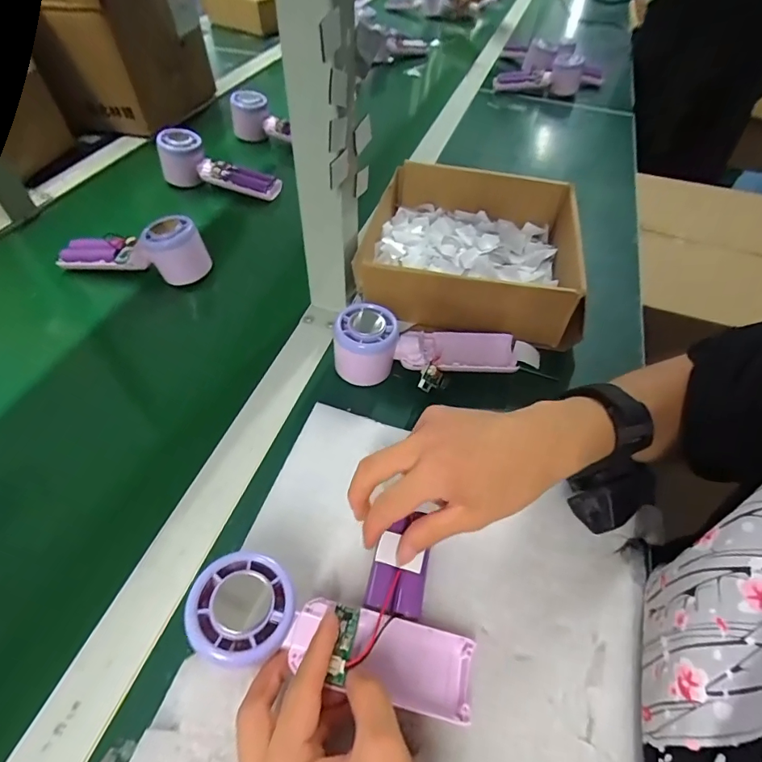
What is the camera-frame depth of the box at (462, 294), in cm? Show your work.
Edges: (351, 263), (584, 263)
Actual size across the view: about 25.8 cm
Size in the image = 584 - 351 = 233 px
Focal length: about 450 px
Distance = focal length * actual size / size in the image = 450 * 25.8 / 233 = 49.8 cm
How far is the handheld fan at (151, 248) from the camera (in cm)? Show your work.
Edges: (58, 266), (199, 231)
Actual size across the view: about 16.0 cm
Size in the image = sqrt((199 - 58)^2 + (266 - 231)^2) = 145 px
Distance = focal length * actual size / size in the image = 450 * 16.0 / 145 = 49.7 cm
